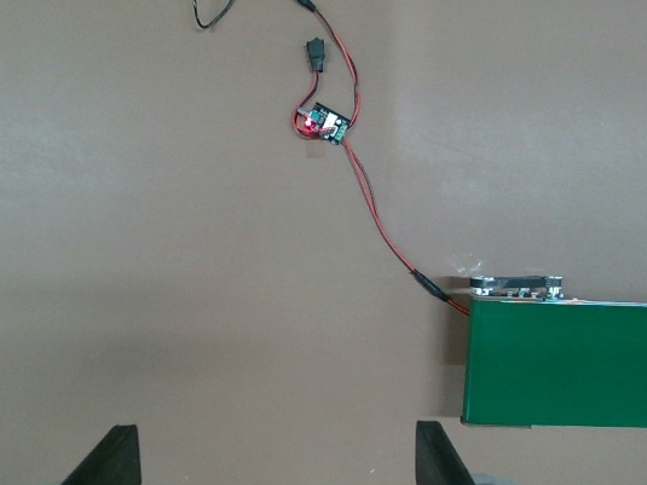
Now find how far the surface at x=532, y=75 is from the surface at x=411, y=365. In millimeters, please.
Approx. 399 millimeters
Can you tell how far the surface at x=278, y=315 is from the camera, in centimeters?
Approx. 60.4 centimeters
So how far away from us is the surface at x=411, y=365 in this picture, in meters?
Approx. 0.616 meters
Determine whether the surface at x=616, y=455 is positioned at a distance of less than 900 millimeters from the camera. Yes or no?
Yes
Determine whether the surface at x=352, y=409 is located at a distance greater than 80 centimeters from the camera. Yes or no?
No
